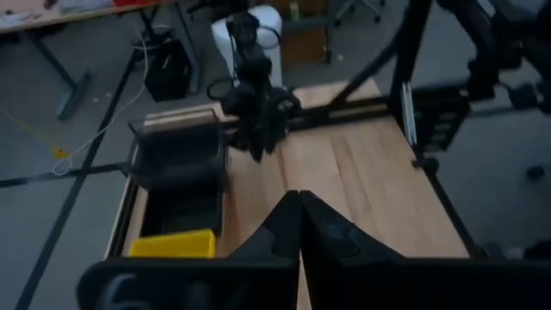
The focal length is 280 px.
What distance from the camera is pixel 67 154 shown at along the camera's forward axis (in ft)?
7.487

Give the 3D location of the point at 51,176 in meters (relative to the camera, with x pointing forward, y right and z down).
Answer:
(2.193, -1.803, 0.151)

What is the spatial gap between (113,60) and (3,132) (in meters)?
1.291

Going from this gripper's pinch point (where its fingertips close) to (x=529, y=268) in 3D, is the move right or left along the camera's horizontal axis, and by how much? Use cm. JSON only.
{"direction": "right", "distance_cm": 2.2}

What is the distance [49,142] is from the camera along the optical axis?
7.943ft

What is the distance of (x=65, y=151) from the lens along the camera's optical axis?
2307 mm

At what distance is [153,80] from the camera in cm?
242.3

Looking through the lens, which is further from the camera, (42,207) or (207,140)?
(42,207)

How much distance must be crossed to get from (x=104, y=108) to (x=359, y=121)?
266.3cm

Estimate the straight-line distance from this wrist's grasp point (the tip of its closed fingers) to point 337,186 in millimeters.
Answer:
586

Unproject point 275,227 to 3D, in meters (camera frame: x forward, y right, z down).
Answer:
(0.073, 0.000, 0.018)

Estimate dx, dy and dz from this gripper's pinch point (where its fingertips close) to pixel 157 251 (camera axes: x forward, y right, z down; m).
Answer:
(0.408, -0.236, 0.156)

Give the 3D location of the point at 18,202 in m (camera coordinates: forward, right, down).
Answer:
(2.059, -1.936, 0.335)

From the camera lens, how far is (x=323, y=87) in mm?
907

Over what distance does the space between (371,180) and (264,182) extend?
264 mm

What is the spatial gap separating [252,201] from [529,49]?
0.722 m

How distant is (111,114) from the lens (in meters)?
2.561

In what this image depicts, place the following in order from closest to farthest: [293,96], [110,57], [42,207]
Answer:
1. [293,96]
2. [42,207]
3. [110,57]

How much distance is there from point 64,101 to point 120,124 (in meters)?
0.799

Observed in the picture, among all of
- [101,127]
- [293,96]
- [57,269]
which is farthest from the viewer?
[101,127]

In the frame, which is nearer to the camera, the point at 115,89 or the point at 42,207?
the point at 42,207

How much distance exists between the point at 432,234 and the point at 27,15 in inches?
113.84

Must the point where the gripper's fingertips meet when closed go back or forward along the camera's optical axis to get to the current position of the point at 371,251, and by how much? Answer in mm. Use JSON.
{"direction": "back", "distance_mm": 48}

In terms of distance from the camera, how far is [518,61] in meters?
0.671

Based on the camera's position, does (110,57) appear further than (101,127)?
Yes

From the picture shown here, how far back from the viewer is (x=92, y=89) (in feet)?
9.449

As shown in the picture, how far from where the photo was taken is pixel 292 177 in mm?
712
